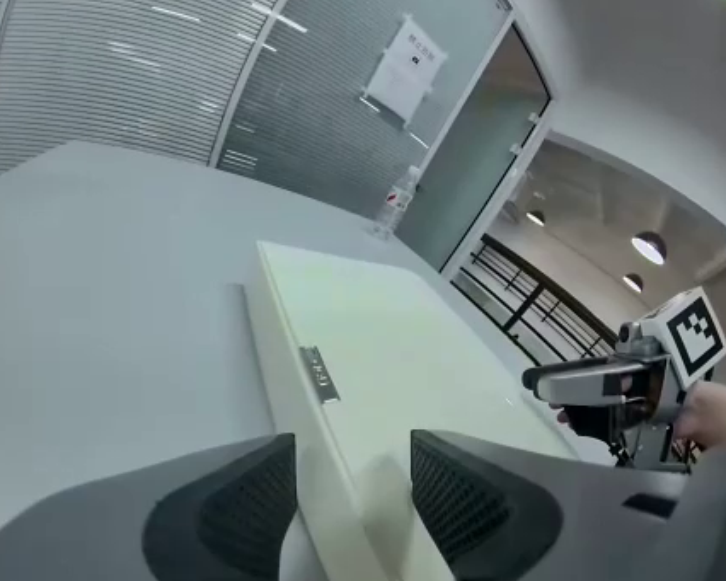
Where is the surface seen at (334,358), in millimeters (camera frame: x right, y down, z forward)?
(-15, 37, 136)

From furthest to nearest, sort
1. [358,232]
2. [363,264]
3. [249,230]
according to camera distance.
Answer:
[358,232] > [249,230] > [363,264]

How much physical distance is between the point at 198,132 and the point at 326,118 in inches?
22.40

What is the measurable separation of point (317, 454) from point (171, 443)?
0.085 metres

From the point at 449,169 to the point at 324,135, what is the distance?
108.8 cm

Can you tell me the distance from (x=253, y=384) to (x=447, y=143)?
77.69 inches

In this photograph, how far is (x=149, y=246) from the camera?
23.0 centimetres

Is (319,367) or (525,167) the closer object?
(319,367)

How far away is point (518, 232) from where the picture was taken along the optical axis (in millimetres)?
5120

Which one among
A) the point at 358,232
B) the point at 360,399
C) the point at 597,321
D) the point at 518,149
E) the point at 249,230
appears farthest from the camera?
the point at 518,149

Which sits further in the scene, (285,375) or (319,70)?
(319,70)

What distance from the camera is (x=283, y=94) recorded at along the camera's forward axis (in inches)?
37.07

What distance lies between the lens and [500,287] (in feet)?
10.924

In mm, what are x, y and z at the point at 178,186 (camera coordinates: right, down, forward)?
(-336, -196, 396)

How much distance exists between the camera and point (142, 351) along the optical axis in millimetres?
139

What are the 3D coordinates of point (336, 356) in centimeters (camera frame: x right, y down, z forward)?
(-1.5, 3.7, 13.8)

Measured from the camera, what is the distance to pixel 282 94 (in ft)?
3.081

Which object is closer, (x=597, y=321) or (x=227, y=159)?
(x=227, y=159)

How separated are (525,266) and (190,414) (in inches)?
95.53

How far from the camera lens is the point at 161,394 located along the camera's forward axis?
12.5 centimetres

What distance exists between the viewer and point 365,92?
1.090 metres

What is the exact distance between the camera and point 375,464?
0.098 m

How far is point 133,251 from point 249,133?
103.5 centimetres
